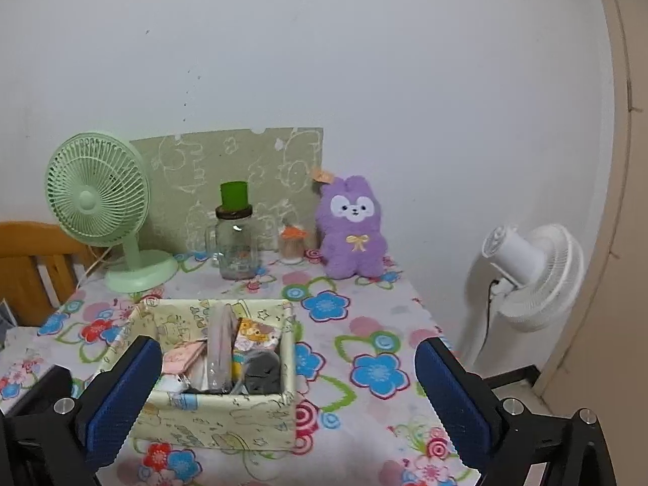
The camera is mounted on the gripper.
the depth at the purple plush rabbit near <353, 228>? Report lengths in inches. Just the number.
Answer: 23.1
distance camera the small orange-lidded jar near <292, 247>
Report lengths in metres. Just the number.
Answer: 0.644
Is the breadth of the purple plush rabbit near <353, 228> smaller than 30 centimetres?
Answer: yes
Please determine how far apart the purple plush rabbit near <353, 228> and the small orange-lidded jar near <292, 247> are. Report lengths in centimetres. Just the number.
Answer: 13.5
